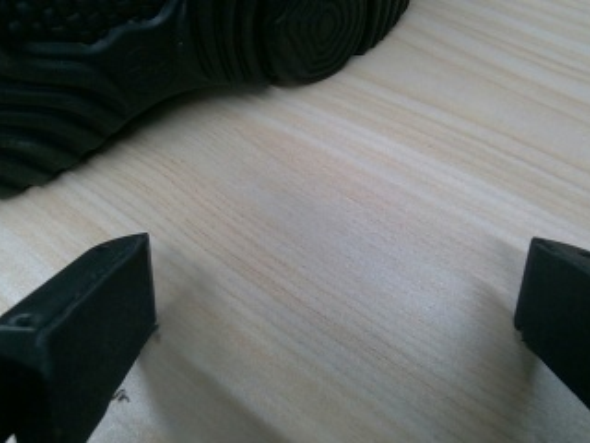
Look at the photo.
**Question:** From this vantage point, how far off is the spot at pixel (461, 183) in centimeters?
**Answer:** 11.9

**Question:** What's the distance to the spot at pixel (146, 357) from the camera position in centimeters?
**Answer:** 9.7

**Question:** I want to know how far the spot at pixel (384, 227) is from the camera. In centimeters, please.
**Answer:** 11.2

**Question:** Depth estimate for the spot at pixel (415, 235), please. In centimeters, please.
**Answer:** 11.1

